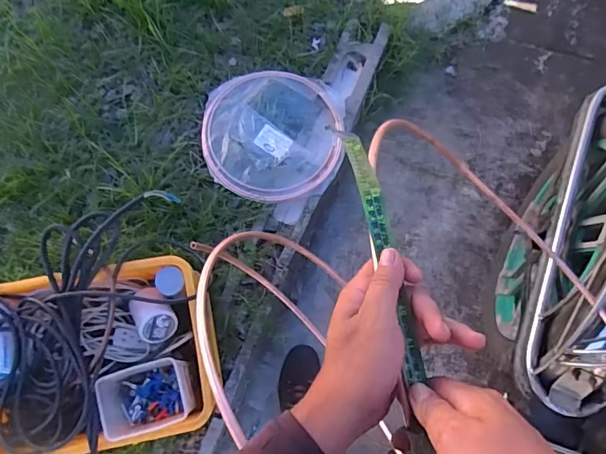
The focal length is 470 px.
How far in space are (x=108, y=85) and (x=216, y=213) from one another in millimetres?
515

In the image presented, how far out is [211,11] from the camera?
1457 mm

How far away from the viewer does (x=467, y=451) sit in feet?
0.895

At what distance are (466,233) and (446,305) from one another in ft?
0.714

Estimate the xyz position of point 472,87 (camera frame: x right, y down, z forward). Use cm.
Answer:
(52.5, -43.4, 146.2)

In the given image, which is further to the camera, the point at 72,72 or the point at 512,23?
the point at 512,23

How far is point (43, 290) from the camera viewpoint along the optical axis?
40.41 inches

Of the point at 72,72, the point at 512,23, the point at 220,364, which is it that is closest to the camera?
the point at 220,364

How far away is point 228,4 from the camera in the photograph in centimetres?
144.7

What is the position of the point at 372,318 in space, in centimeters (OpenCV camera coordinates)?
(5.0, 6.6, 34.0)

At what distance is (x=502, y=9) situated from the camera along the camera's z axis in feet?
4.960

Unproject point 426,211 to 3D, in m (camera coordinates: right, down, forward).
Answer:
(0.356, -0.045, 1.362)

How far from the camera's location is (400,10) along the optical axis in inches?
58.16

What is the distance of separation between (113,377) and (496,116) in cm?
125.3

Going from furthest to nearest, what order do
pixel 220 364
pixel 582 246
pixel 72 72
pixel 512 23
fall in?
pixel 512 23, pixel 72 72, pixel 220 364, pixel 582 246

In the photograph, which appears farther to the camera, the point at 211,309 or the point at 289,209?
the point at 289,209

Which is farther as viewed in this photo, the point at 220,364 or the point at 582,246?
the point at 220,364

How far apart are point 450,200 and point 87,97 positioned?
1.082m

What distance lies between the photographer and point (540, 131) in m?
1.396

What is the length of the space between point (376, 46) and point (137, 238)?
35.39 inches

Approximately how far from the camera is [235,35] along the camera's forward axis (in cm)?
143.1

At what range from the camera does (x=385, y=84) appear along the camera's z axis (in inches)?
55.26

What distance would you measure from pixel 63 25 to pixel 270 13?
632 mm
